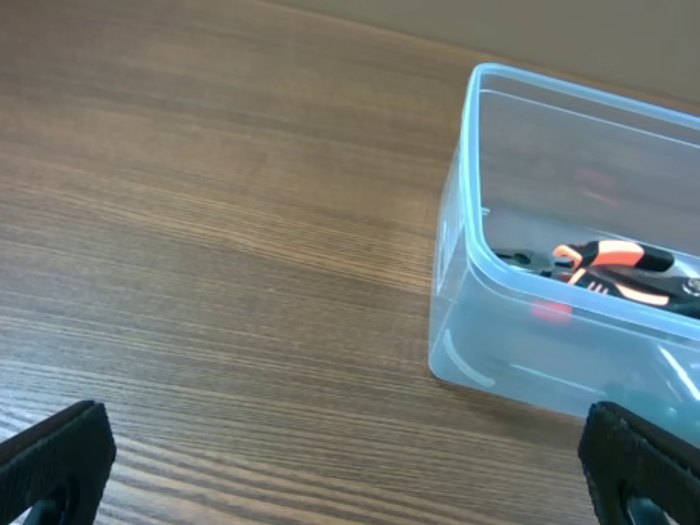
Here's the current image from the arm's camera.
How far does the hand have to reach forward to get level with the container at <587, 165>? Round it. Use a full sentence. In the gripper's forward direction, the gap from the tips to the container at <587, 165> measures 0.27 metres.
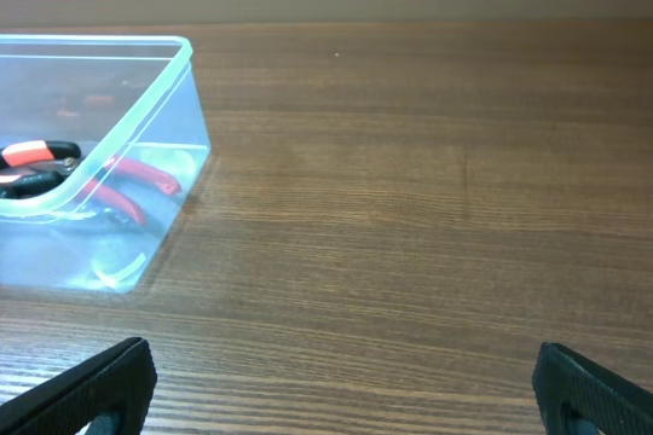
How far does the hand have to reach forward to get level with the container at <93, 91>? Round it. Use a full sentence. In the gripper's forward direction, the gap from the tips to the container at <93, 91> measures 0.29 metres.
